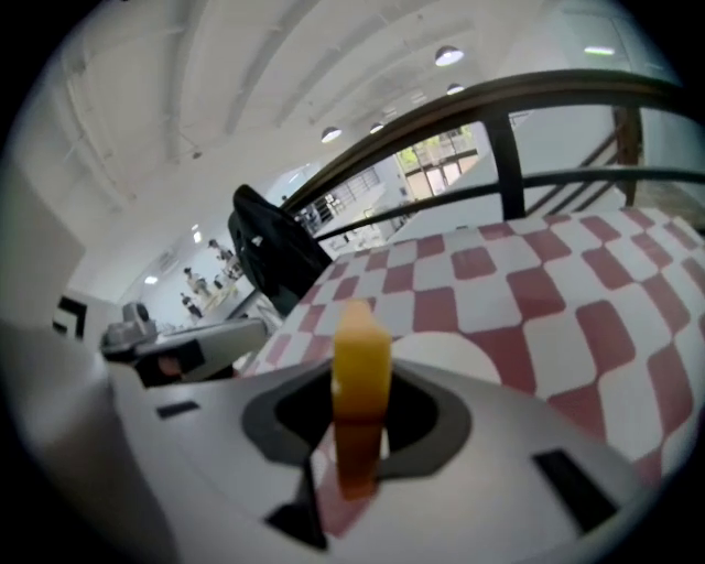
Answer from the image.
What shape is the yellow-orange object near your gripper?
It is a long, narrow block shape.

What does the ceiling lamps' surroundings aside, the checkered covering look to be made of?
The checkered covering looks like it is made of fabric or a thin plastic sheet.

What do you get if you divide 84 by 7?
Dividing 84 by 7 gives 12.

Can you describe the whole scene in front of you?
I'm looking through a wide, round-edged view at a red and white checkered surface beside a dark railing, with a yellow-orange object near my gripper. Beyond it is a bright white room with hanging lamps, a dark piece of clothing or a bag near the railing, and some people in the distance. Part of another robotic-looking device is visible on the left.

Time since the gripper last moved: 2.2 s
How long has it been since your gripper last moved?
2.2 seconds

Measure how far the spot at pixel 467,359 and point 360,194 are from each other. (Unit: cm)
About 654.7 cm.

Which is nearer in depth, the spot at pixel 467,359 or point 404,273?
The spot at pixel 467,359.

